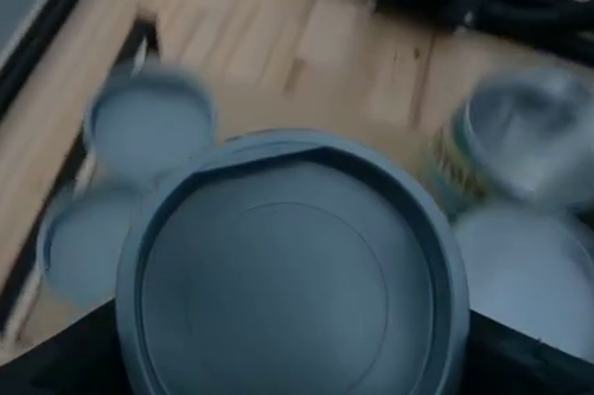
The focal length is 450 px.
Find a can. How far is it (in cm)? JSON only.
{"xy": [290, 299], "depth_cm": 8.9}
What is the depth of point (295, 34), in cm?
50.7
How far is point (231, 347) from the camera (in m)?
0.087
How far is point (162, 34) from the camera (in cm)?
49.4
